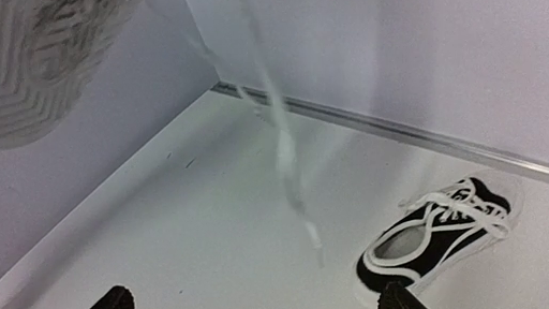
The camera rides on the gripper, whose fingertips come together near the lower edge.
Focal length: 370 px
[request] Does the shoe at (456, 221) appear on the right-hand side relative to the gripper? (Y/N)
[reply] Y
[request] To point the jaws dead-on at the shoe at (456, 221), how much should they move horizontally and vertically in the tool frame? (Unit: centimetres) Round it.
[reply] 21 centimetres to the right / 17 centimetres down
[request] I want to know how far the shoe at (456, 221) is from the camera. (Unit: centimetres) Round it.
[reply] 35 centimetres
